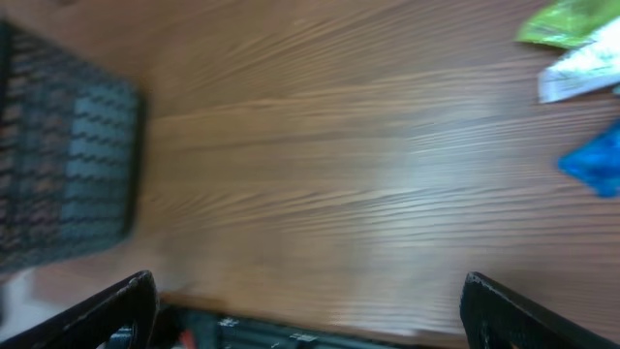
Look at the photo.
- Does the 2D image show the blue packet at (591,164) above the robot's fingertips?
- Yes.
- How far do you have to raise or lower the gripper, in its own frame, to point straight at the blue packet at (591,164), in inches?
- The up/down offset of the blue packet at (591,164) from the tool axis, in gripper coordinates, is 2.4 in down.
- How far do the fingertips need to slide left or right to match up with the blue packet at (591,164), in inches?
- Something like 12.2 in to the right.
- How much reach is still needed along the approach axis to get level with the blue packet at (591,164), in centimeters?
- That'd be 24.5 cm.
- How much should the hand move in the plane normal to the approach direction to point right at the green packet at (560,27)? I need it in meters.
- You'd move 0.291 m to the right and 0.075 m up.
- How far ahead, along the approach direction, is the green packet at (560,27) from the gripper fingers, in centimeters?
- About 32.9 cm.
